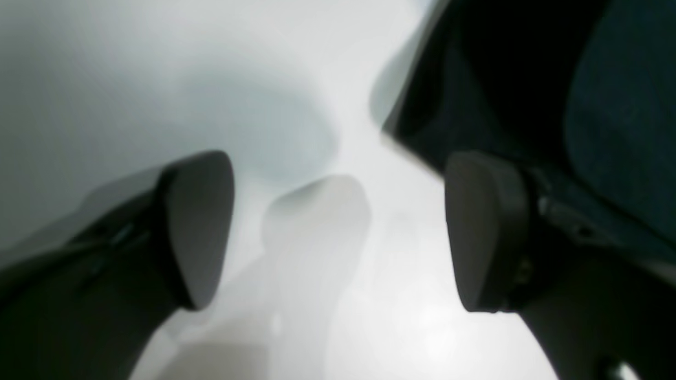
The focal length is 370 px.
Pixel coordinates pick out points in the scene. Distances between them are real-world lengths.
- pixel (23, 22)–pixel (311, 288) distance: 128 mm
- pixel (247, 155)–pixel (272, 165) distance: 9 mm
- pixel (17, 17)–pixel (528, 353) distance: 232 mm
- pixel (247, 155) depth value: 135 mm
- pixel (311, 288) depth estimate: 141 mm
